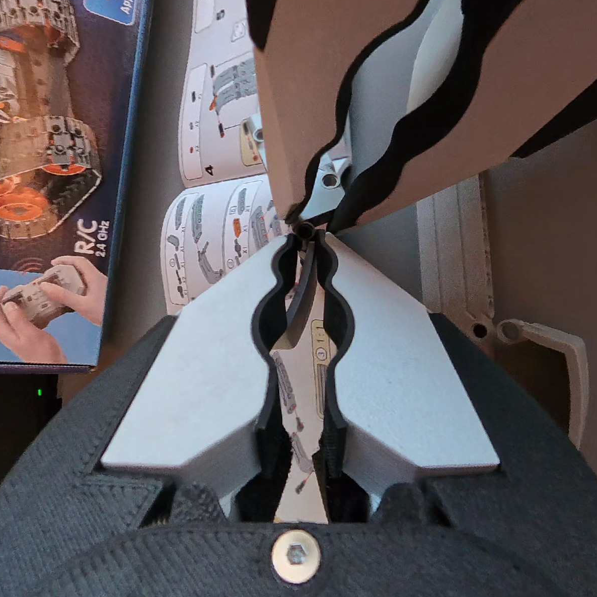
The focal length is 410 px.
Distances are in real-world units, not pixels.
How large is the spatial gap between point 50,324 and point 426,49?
0.26 meters

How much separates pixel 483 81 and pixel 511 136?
17 millimetres

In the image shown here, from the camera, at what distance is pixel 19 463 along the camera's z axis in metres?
0.07

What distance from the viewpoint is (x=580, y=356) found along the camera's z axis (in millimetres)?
116

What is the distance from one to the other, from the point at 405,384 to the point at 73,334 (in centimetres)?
25.4

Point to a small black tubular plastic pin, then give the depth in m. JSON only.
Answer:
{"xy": [303, 229], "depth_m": 0.140}

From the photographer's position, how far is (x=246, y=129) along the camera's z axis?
214 mm

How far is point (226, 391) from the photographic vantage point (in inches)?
3.09

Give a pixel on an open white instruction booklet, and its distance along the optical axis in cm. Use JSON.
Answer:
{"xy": [213, 126], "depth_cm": 23.1}

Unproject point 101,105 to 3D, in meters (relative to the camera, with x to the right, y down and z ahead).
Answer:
(-0.120, -0.120, 0.246)

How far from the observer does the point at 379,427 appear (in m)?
0.07

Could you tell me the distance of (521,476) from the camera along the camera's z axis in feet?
0.21

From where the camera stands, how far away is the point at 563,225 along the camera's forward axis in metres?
0.13

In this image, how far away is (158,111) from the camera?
28.1cm

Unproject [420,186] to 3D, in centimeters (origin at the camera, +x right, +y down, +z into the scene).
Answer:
(3.3, -3.1, 10.8)
